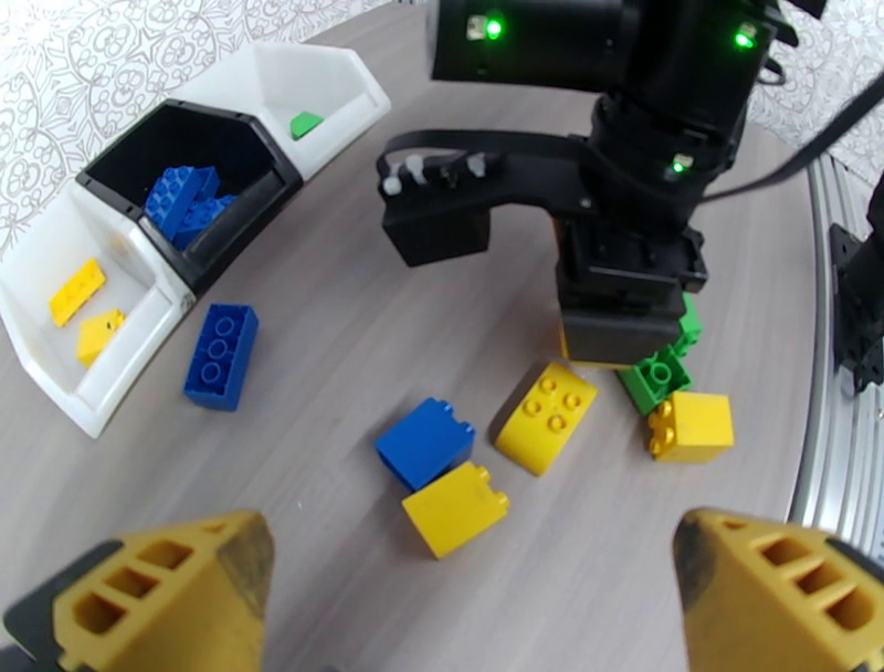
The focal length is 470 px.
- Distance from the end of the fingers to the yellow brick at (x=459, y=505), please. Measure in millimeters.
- It's 118 mm.
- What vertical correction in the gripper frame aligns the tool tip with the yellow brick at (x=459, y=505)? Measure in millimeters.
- Move 84 mm down.
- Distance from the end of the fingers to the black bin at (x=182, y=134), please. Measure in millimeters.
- It's 410 mm.
